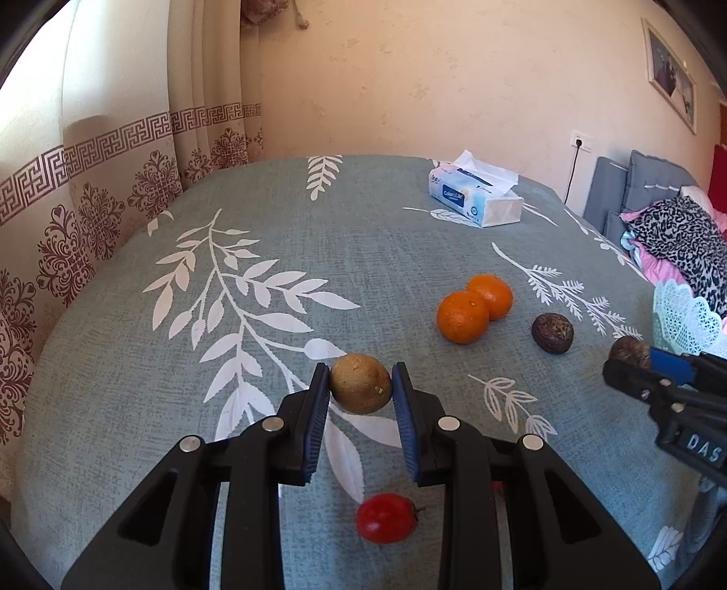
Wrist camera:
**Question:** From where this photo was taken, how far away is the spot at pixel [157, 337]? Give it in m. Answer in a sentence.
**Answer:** The spot at pixel [157, 337] has a depth from the camera of 0.182 m.

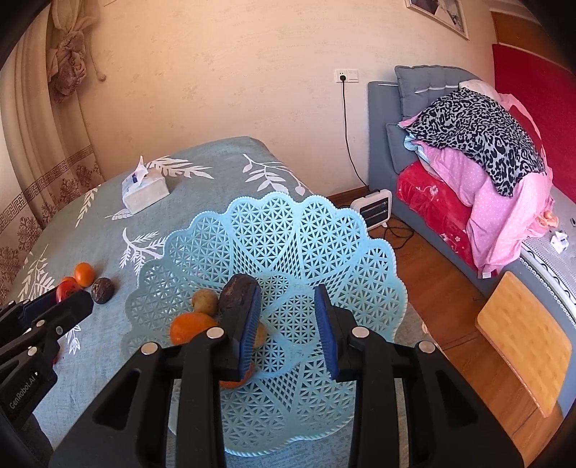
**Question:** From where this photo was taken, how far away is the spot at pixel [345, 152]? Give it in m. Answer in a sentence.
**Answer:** The spot at pixel [345, 152] has a depth from the camera of 1.382 m.

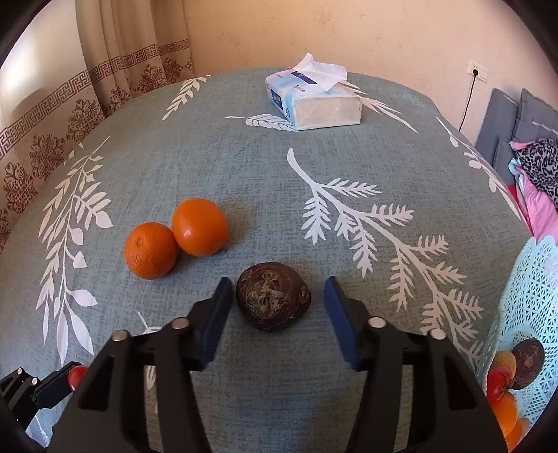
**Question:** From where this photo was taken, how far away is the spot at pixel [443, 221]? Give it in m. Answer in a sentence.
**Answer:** The spot at pixel [443, 221] has a depth from the camera of 0.146 m.

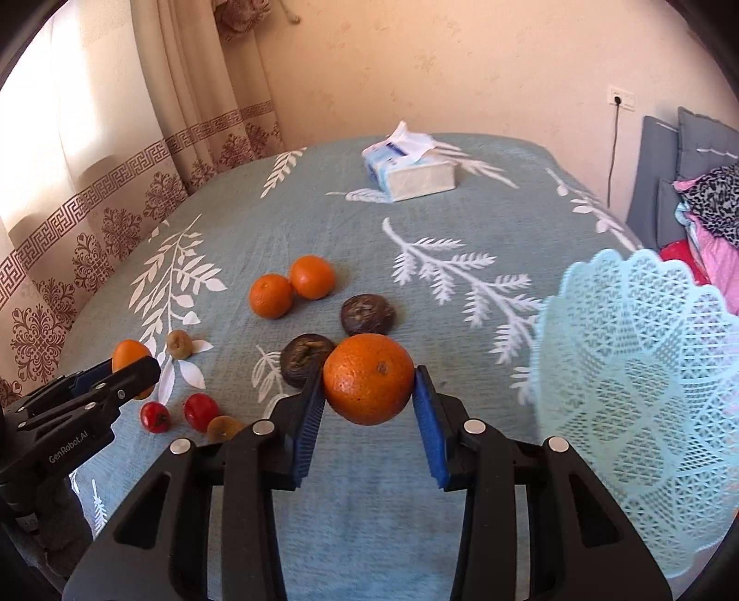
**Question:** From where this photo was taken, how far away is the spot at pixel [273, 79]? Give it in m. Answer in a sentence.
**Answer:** The spot at pixel [273, 79] has a depth from the camera of 0.841 m.

